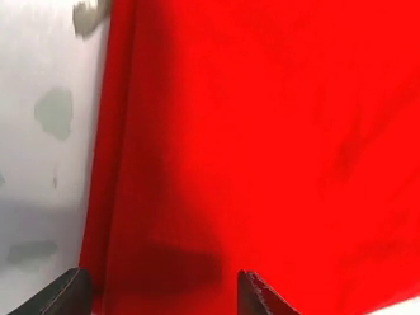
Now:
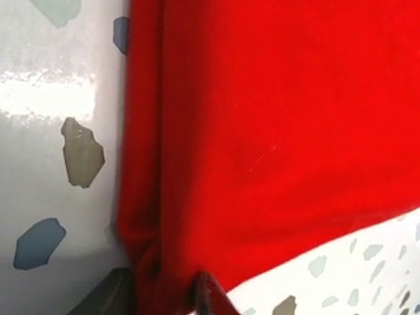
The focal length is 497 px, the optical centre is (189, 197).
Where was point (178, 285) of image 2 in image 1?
moved
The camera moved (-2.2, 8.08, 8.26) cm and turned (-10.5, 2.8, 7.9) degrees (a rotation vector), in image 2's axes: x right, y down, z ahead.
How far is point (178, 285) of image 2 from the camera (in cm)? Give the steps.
Match in image 1: it moved, so can't triangulate
Depth: about 14.5 cm
